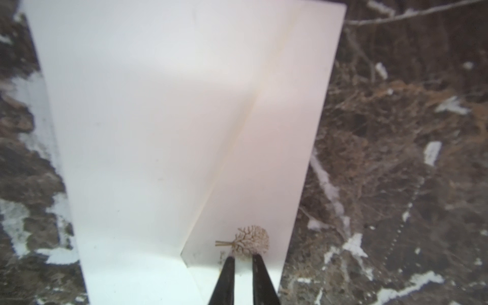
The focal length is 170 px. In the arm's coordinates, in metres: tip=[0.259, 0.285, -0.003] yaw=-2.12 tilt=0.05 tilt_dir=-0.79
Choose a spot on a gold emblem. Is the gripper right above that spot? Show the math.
Gold emblem: pixel (249, 240)
Where the gripper would land: (240, 250)
Offset right in the image ≈ 0.005 m
Offset up in the image ≈ 0.008 m
Image right, in the arm's axes = (cos(yaw), sin(yaw)) = (cos(-2.12), sin(-2.12)) = (-0.522, -0.853)
Image up, in the arm's axes = (-sin(yaw), cos(yaw)) = (0.853, -0.522)
Move = offset right * image right + offset up * image up = 0.005 * (-0.522, -0.853) + 0.008 * (0.853, -0.522) = (0.004, -0.008) m
Target = tip + move = (0.259, 0.285) + (0.004, -0.008) = (0.263, 0.277) m
Distance to move = sqrt(0.004^2 + (-0.008)^2) = 0.009 m
Lined up (within 0.02 m)? 0.009 < 0.02, so yes
